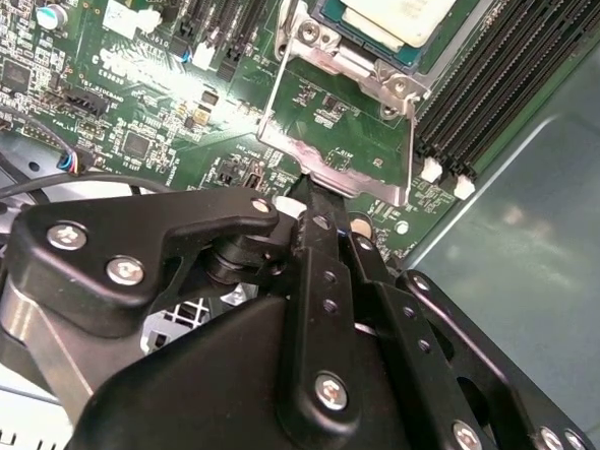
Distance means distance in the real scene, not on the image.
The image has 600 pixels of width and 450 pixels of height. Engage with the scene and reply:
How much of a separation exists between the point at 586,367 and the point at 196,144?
299 millimetres

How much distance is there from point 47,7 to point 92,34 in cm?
1.8

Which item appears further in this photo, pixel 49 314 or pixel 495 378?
pixel 495 378

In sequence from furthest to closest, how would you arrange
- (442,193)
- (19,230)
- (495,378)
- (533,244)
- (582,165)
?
(442,193)
(533,244)
(582,165)
(495,378)
(19,230)

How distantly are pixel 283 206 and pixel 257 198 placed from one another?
17mm

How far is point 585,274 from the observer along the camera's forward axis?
0.723ft

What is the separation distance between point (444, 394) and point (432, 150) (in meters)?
0.140

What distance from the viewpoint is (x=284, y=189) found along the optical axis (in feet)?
0.702

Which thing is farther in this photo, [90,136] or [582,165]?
[90,136]

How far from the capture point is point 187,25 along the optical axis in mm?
155

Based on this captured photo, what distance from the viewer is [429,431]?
0.067 metres

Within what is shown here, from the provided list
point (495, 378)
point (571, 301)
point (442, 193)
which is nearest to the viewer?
point (495, 378)

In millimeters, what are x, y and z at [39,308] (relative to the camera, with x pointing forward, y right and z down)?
(65, -43, 14)

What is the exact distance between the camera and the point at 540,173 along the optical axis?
0.593 feet

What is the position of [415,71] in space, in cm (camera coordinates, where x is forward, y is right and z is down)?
(17.6, 5.0, -6.7)

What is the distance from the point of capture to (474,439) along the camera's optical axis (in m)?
0.068

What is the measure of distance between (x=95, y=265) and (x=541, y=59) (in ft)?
0.645

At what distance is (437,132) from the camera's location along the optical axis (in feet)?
0.636

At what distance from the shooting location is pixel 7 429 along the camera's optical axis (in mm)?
192

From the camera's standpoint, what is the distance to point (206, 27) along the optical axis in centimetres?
16.3

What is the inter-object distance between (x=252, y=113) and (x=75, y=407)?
0.152m

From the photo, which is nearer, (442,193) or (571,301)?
(442,193)

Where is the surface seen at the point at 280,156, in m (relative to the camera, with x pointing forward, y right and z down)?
(0.203, -0.010, -0.034)
